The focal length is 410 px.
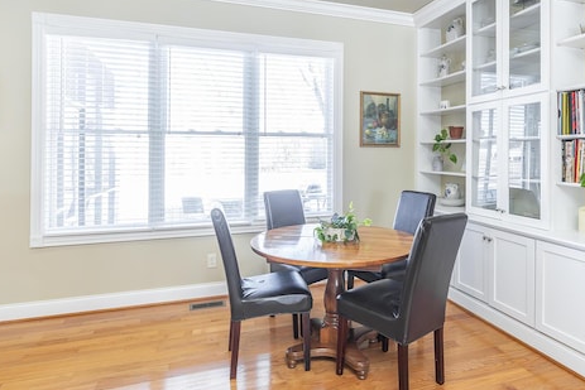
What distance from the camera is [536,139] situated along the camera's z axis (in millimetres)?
2696

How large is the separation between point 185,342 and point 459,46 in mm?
3414

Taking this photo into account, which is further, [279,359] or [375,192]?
[375,192]

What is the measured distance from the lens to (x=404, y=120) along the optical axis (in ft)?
13.8

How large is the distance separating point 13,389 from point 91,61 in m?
2.36

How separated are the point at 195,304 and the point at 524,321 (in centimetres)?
261

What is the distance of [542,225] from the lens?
8.68 feet

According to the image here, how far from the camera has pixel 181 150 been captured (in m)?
3.68

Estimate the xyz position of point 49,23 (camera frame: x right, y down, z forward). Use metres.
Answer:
(-1.86, -1.34, 3.33)

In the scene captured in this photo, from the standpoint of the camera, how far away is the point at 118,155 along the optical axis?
3558 millimetres

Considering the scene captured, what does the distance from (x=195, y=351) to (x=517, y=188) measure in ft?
8.30

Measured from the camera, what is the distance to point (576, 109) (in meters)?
2.43

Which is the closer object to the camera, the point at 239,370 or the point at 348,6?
the point at 239,370

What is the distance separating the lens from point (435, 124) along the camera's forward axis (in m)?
4.18

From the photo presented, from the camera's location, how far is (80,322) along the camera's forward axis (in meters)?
3.41

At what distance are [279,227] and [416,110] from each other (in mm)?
2031

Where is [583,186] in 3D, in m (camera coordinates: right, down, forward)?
(1.76, -0.05, 2.33)

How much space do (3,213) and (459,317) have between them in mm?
3650

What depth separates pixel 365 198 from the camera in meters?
4.15

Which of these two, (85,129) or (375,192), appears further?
(375,192)

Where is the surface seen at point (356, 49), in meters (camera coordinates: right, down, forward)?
(0.65, -1.46, 4.01)

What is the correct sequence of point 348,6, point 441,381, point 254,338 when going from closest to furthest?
1. point 441,381
2. point 254,338
3. point 348,6

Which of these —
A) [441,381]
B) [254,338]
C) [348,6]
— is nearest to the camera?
[441,381]
